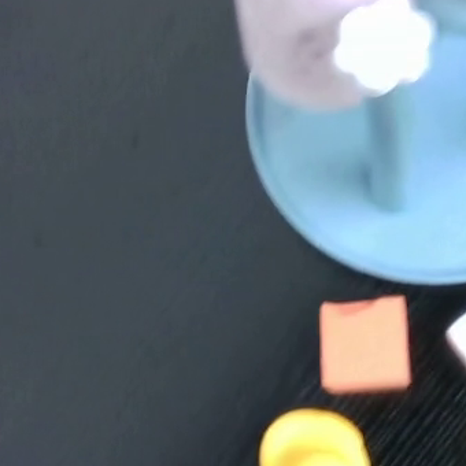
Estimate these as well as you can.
- Edge to edge, how wide is the orange block at [363, 333]?
- Close to 3.7 cm.
- Quick one: depth of the orange block at [363, 333]?
- I'd say 34.7 cm.
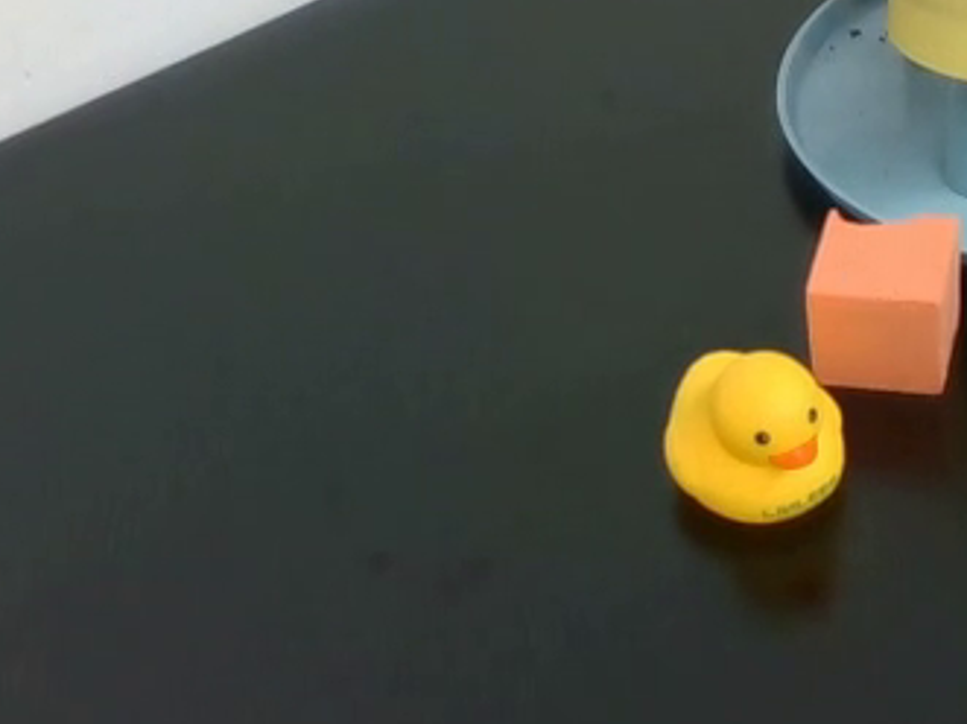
- Quick one: depth of the orange block at [883, 281]?
- I'd say 46.7 cm.
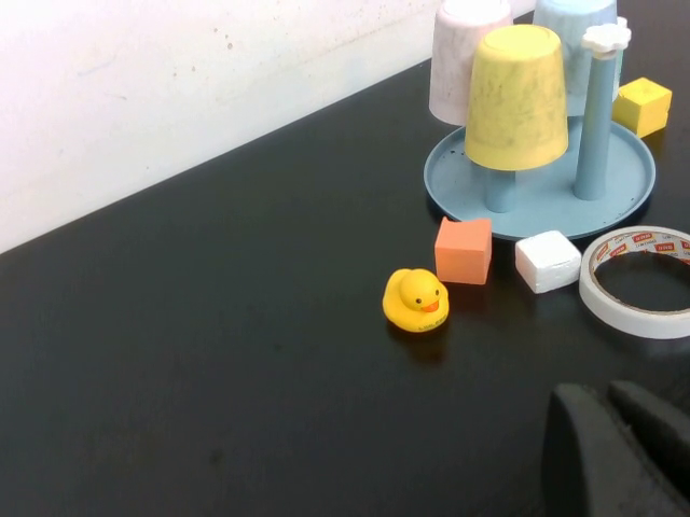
- Quick one: depth of the orange block at [464, 242]?
- I'd say 46.8 cm.
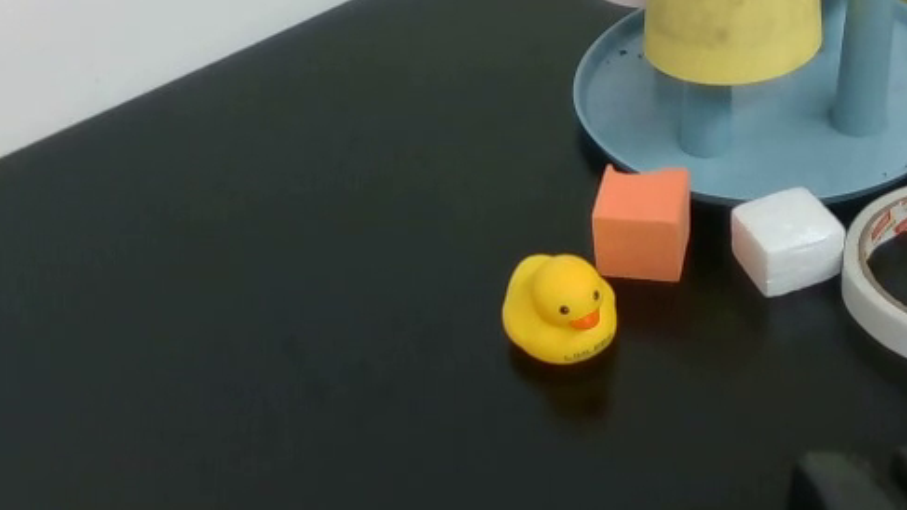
- Quick one: depth of the orange block at [643, 211]?
- I'd say 46.8 cm.
